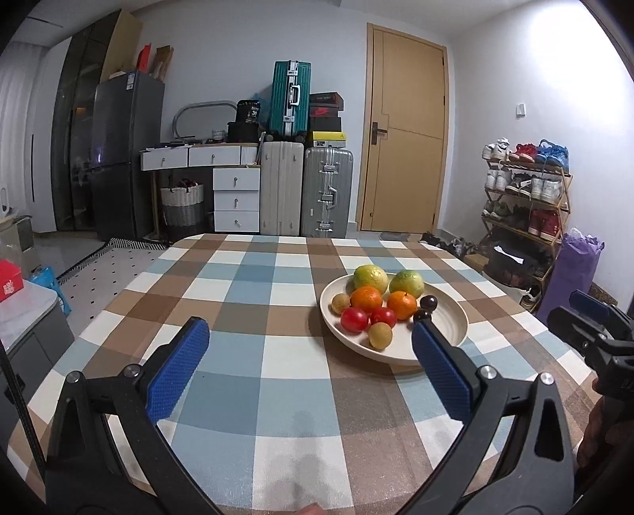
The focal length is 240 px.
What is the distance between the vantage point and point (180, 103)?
1.802 metres

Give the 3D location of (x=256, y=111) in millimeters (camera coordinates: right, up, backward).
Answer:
(-395, 1019, -1580)

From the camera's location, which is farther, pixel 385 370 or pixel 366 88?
pixel 366 88

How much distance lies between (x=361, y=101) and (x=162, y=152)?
180.0 cm

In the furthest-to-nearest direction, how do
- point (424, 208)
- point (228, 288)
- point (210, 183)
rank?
point (424, 208)
point (210, 183)
point (228, 288)

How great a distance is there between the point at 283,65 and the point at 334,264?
169.6 cm

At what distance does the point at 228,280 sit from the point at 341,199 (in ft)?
4.873

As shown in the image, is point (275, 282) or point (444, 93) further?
point (444, 93)

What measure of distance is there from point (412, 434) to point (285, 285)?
286mm

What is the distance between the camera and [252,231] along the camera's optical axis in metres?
1.830

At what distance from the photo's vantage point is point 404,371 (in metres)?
0.217

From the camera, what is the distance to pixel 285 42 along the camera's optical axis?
169.1cm

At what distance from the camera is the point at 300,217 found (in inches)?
72.14

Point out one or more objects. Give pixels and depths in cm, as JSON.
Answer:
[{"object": "cream plate", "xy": [448, 317], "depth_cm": 29.5}]

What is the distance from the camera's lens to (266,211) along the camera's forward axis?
69.92 inches

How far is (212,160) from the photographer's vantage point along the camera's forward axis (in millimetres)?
1604

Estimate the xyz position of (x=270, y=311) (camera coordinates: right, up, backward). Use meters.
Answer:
(-0.052, -0.084, -0.312)

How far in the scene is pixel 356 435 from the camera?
148 mm
